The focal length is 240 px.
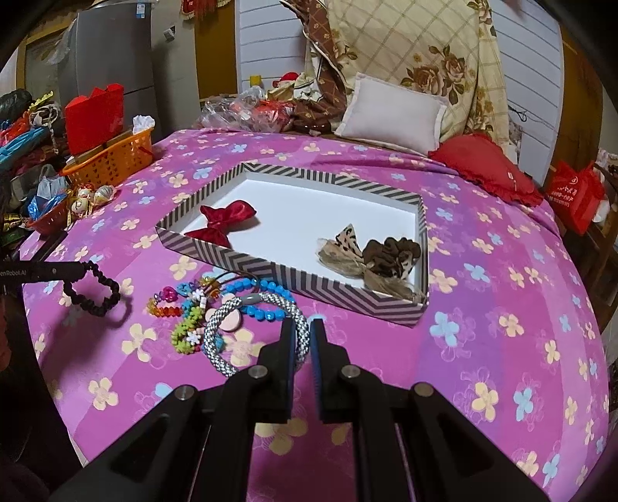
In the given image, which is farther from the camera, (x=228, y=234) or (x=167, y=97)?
(x=167, y=97)

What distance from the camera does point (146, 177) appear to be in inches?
20.05

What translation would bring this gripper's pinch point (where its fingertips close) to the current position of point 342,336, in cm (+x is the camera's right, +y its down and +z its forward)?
(3.8, 2.8, 7.3)

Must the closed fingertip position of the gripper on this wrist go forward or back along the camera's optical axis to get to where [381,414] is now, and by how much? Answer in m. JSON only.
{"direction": "back", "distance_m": 0.077}

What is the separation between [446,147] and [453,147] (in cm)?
3.3

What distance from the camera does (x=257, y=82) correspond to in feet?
3.218

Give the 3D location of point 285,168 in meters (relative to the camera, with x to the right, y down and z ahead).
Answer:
(-0.022, -0.167, 0.392)

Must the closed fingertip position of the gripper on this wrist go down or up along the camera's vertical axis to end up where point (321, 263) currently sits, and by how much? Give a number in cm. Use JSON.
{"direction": "up", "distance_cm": 3.7}

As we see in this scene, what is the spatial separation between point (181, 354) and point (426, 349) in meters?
0.225

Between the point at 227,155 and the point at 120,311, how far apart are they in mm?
494

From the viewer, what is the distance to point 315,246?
0.289m

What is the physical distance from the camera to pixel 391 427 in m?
0.047

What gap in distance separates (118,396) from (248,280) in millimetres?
182

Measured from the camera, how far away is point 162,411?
0.168ft

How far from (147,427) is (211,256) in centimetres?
22.3

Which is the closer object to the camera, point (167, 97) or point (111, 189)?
point (111, 189)

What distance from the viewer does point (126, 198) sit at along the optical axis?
0.427 metres

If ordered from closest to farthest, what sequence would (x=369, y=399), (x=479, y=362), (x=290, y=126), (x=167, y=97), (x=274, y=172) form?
(x=369, y=399), (x=479, y=362), (x=274, y=172), (x=290, y=126), (x=167, y=97)

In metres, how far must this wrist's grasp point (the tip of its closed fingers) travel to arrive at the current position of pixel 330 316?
0.094

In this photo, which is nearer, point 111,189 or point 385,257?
point 385,257

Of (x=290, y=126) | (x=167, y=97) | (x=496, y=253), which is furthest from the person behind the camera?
(x=167, y=97)

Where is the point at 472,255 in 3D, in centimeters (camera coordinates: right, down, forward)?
(25.8, -1.2, 28.0)

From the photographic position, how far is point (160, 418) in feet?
0.161

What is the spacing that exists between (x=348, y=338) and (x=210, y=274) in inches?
6.51

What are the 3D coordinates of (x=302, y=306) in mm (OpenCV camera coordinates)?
(4, 41, 227)

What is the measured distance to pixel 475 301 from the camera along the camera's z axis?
222 mm

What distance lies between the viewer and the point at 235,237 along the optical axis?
0.995 ft
